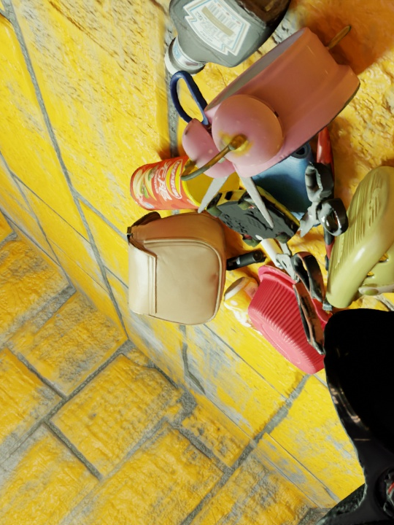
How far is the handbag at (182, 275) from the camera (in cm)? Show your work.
Edges: (180, 213), (181, 324)
Real size parallel to the image plane ≈ 16.8 cm
Size in pixels = √((181 - 180)² + (324 - 213)²) = 111 px
Focal length ≈ 670 px
Depth = focal length · real size / size in pixels = 670 · 16.8 / 111 = 101.4 cm
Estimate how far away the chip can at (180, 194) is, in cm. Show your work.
Edges: (129, 185), (239, 182)
Real size parallel to the image plane ≈ 14.2 cm
Size in pixels = √((239 - 129)² + (185 - 182)²) = 110 px
Depth = focal length · real size / size in pixels = 670 · 14.2 / 110 = 86.5 cm
